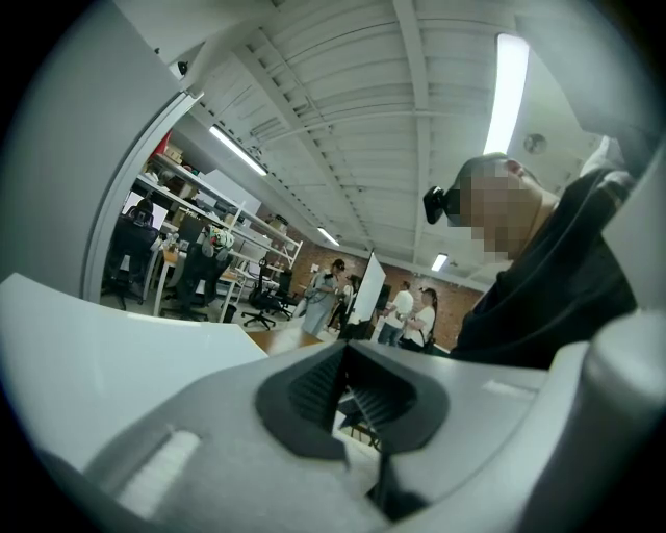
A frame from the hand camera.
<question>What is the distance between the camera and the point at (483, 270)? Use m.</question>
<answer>about 2.73m</answer>
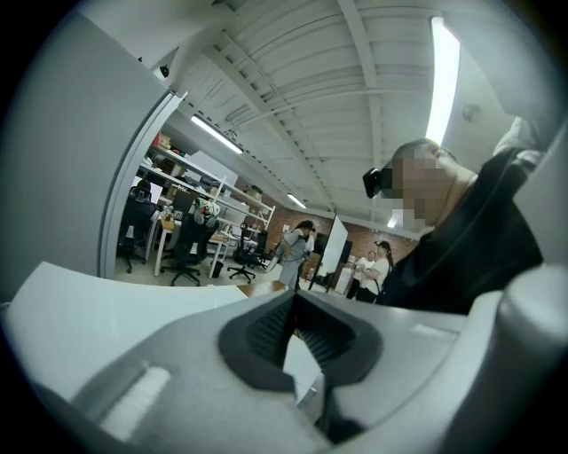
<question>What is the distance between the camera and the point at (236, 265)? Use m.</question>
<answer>about 3.00m</answer>
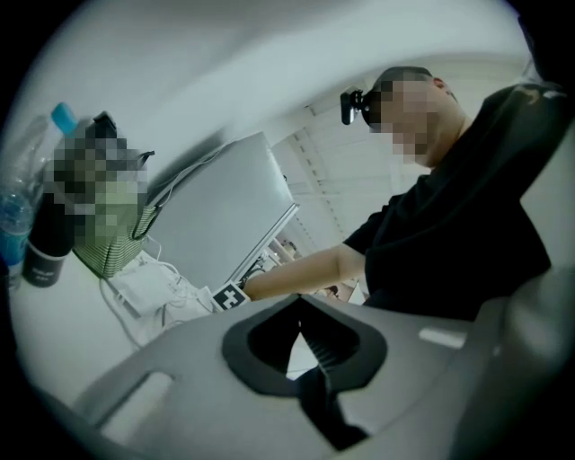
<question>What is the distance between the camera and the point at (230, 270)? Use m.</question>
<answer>about 0.65m</answer>
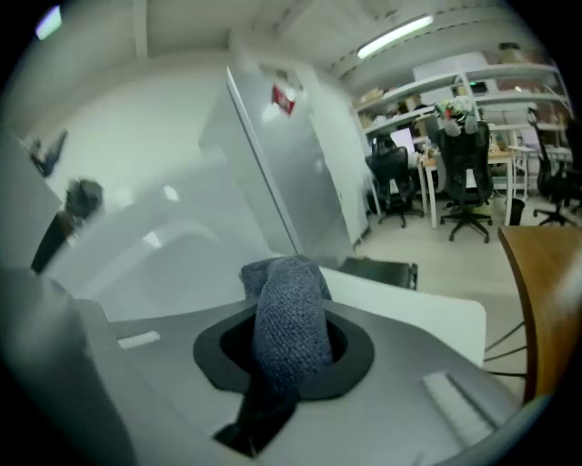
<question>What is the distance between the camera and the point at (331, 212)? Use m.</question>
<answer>about 0.74m</answer>
